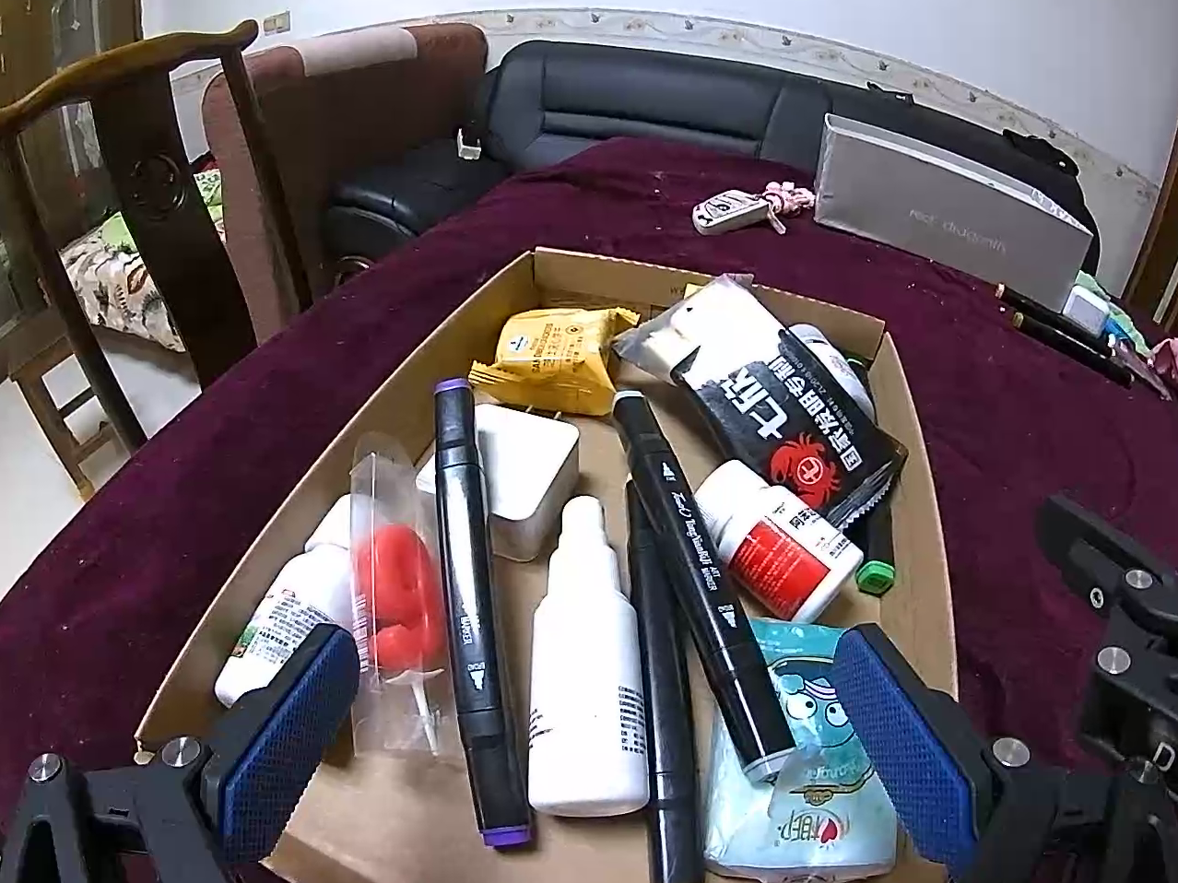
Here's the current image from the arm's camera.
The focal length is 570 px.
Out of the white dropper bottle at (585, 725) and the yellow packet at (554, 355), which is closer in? the white dropper bottle
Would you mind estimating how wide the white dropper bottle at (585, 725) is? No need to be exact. roughly 0.03 meters
